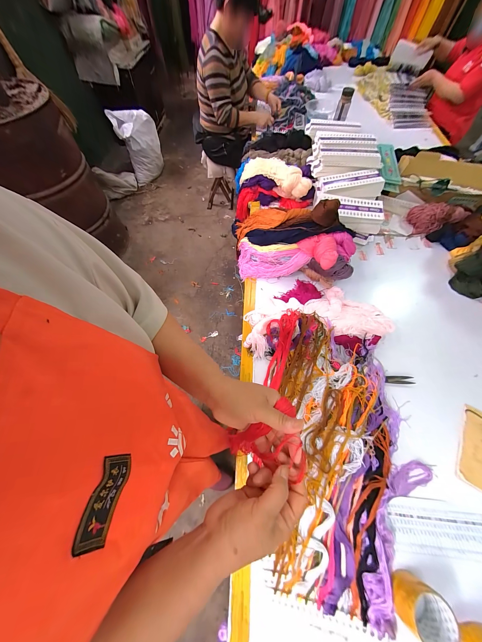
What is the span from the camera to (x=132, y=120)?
1.867m

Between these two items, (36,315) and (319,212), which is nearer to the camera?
(36,315)

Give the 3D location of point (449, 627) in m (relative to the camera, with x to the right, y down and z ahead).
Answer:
(0.404, 0.593, 0.413)

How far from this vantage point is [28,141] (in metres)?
1.114

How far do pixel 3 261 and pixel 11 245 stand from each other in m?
0.013

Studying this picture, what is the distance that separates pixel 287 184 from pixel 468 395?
1059mm

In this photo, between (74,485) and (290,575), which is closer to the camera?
(74,485)

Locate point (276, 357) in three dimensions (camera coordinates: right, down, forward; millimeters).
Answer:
(115, 118, 698)

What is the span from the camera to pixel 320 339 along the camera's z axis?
671 millimetres

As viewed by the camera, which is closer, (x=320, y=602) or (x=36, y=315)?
(x=36, y=315)

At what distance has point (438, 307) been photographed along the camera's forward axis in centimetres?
83.3

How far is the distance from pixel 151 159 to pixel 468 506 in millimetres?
2853

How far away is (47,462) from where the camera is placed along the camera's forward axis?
0.141m

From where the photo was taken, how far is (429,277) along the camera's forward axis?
2.945ft

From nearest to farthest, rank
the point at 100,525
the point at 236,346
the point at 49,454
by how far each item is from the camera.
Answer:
the point at 49,454 < the point at 100,525 < the point at 236,346

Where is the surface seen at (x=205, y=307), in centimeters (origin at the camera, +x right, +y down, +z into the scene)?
(-25.8, -9.9, 155.3)

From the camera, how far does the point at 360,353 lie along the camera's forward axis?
69.7 cm

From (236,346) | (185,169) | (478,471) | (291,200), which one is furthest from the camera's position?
(185,169)

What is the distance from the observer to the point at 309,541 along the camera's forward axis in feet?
1.586

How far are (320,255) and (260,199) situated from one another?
551mm

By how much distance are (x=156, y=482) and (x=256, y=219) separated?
862mm

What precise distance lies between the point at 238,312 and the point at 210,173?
1.172 metres

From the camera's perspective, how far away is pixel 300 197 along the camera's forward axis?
101.3 centimetres
